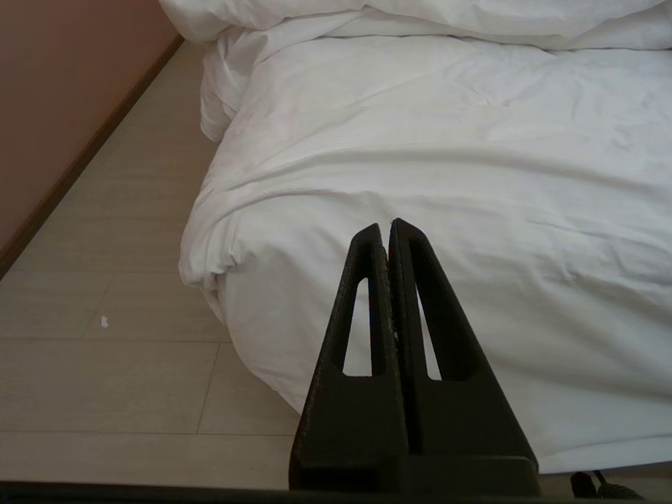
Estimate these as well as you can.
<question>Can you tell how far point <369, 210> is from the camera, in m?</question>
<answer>0.375 m</answer>
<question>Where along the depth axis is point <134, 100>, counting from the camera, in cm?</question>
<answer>169.1 cm</answer>
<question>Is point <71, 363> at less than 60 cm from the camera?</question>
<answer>no</answer>
